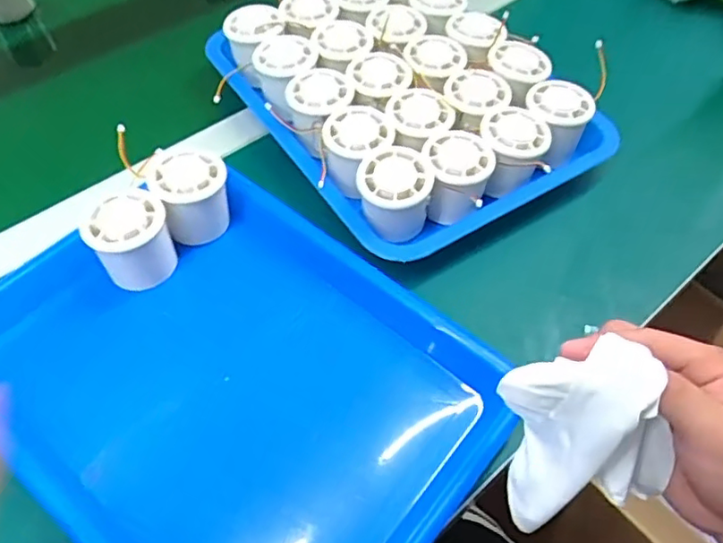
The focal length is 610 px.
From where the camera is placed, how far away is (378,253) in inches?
17.81

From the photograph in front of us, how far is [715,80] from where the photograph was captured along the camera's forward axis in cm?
93.5

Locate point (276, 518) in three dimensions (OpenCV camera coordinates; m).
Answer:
(-0.067, 0.196, 0.481)

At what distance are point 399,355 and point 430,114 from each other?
0.664ft

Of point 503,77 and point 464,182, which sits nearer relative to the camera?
point 464,182

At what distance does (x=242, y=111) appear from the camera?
1.812ft

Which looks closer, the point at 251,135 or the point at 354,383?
the point at 354,383

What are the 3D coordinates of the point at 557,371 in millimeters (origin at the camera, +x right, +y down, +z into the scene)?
(98, 50, 303)

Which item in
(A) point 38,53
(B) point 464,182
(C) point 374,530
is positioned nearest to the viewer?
(C) point 374,530

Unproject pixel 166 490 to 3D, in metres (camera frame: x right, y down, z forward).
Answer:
(-0.154, 0.173, 0.480)

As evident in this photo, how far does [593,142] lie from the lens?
21.01 inches

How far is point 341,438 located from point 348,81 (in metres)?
0.298

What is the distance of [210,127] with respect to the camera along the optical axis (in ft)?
1.866

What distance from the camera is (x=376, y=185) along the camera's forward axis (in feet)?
1.497

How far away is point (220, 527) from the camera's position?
0.478 metres

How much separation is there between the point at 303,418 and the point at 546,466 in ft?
0.693

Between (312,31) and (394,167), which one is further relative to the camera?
(312,31)

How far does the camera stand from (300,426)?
0.489 m

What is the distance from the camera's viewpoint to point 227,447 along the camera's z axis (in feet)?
1.619

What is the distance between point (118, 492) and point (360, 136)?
33.4cm

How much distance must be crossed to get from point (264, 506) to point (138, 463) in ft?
0.345

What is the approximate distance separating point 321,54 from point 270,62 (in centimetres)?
4.6

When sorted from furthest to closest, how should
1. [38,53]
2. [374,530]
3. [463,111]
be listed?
[38,53] → [463,111] → [374,530]
